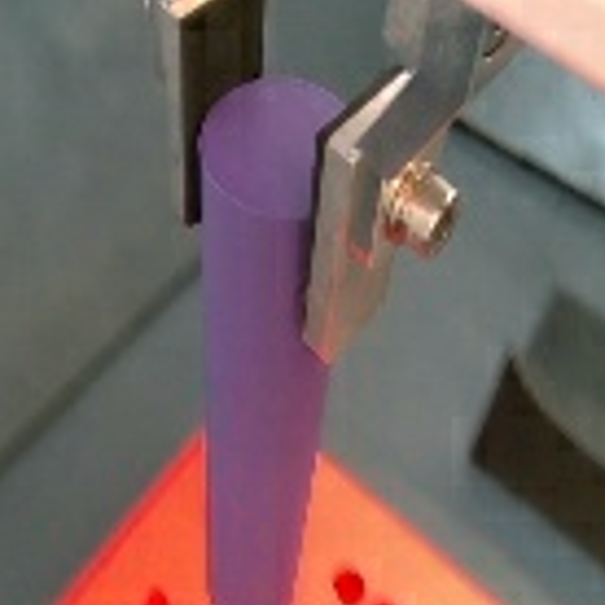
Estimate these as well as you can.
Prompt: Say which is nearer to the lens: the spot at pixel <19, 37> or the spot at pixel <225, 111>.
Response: the spot at pixel <225, 111>

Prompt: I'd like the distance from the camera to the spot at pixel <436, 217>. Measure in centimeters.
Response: 11.0 centimetres

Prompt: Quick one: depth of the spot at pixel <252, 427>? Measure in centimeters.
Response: 16.5 centimetres

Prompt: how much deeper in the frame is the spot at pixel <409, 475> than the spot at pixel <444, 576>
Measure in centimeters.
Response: 9.0 centimetres

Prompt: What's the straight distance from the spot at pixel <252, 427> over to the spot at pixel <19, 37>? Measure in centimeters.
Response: 33.2 centimetres

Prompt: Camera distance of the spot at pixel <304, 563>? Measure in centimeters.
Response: 32.8 centimetres

